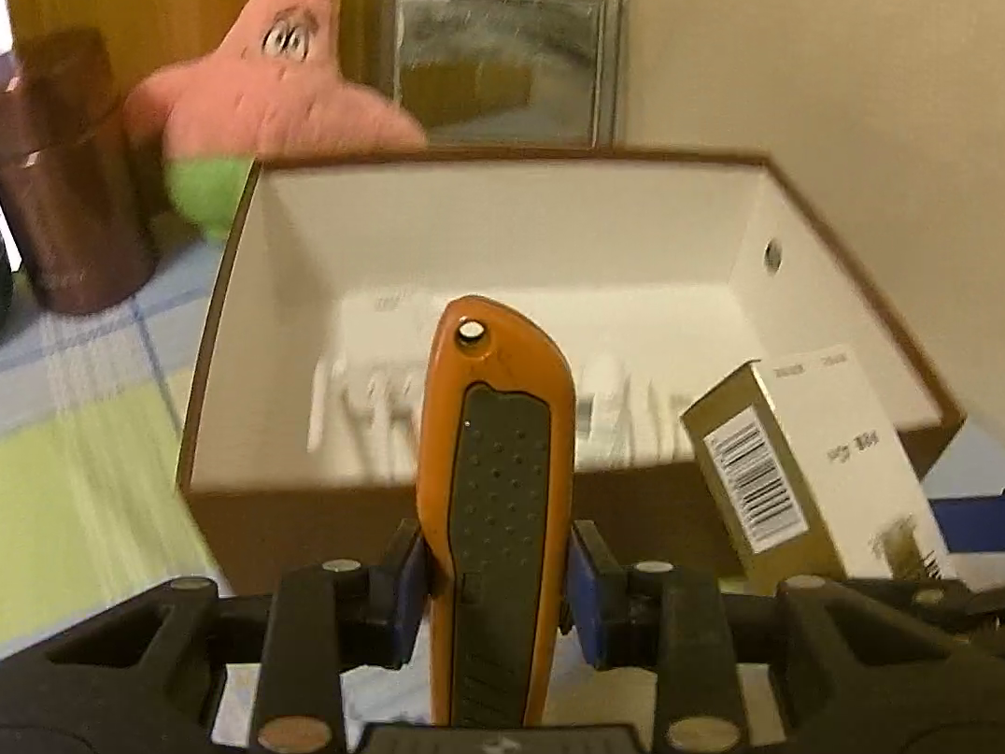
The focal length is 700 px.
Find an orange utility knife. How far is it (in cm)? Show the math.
Position in the image: (501, 394)
Edges: (416, 507), (569, 517)
Size in pixels = sqrt((569 - 416)^2 + (517 - 507)^2) = 153 px
Actual size: about 2.9 cm
Depth = focal length * actual size / size in pixels = 700 * 2.9 / 153 = 13.3 cm
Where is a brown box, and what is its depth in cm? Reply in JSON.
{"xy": [672, 268], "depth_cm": 49.6}
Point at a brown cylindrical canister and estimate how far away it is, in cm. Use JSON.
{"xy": [44, 104], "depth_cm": 35.1}
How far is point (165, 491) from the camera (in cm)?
35.0
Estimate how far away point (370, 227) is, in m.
0.437
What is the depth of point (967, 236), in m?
0.402
